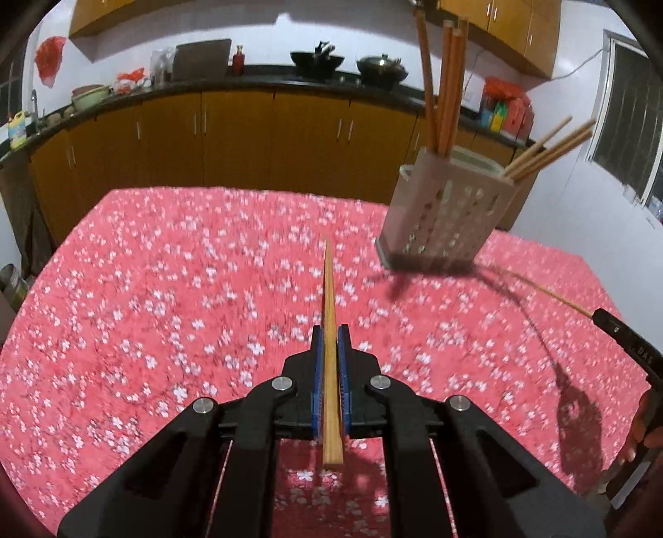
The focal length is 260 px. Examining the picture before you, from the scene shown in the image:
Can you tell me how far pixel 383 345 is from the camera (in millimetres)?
218

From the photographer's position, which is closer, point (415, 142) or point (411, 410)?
point (411, 410)

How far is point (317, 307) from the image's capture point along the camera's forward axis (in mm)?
237

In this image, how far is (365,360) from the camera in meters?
0.09

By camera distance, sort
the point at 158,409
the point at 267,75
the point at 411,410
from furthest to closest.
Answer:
1. the point at 267,75
2. the point at 158,409
3. the point at 411,410

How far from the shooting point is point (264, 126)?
3.694ft

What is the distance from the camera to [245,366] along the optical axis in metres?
0.18

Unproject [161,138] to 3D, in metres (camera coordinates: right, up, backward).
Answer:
(-0.932, 0.719, -1.043)

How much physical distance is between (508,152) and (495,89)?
62.3cm

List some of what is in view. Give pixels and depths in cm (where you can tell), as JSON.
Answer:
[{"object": "perforated utensil holder", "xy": [448, 215], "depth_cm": 24.6}, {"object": "wooden chopstick", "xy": [330, 315]}]

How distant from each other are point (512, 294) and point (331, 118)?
1.19 meters

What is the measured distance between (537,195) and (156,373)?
2279 mm

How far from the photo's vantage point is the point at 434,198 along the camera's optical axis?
0.751ft

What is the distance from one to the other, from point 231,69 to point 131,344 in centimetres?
181.9

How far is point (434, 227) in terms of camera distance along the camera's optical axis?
0.845 ft

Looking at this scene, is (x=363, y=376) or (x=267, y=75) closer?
(x=363, y=376)

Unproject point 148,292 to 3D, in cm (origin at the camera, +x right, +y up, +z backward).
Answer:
(-18.1, -2.3, -20.8)

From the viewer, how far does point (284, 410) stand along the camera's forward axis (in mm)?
66
